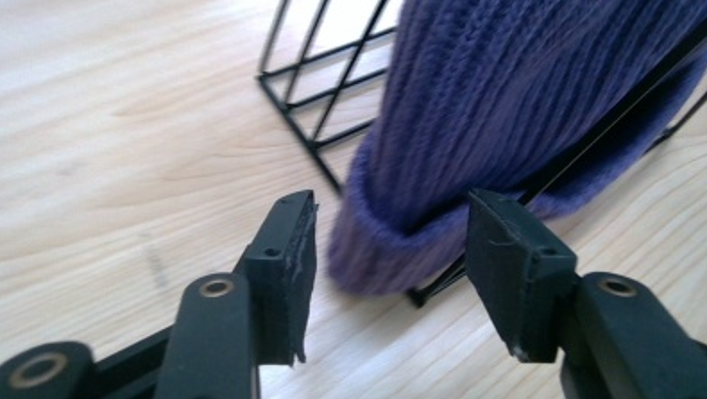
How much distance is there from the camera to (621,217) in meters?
0.198

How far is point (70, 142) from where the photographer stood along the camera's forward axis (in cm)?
20.2

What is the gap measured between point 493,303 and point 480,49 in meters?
0.063

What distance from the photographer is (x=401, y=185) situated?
124 millimetres

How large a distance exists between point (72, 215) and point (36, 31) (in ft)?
0.494

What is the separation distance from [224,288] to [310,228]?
0.027 meters

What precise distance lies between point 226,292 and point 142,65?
221 mm

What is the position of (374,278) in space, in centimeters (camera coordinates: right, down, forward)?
(0.8, 2.9, 14.5)

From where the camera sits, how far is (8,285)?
16.2 centimetres

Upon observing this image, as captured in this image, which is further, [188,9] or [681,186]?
[188,9]

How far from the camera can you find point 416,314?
16.7 cm

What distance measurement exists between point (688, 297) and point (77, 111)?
0.323m

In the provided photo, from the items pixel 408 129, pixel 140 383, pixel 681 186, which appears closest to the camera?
pixel 140 383

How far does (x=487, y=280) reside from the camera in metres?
0.093

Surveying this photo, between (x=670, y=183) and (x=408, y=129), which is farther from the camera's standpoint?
(x=670, y=183)

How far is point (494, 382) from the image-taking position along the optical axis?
15.5 centimetres

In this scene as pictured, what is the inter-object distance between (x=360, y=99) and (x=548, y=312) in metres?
0.178

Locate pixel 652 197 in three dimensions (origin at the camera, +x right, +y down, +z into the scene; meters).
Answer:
(0.159, -0.001, 0.205)

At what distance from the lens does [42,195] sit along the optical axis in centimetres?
18.5

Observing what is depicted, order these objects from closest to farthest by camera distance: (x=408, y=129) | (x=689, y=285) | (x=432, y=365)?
(x=408, y=129), (x=432, y=365), (x=689, y=285)

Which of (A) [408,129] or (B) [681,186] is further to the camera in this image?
(B) [681,186]

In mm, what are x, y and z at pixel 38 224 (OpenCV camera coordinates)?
(-145, 12, 177)

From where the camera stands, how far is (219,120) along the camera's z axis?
0.216 m
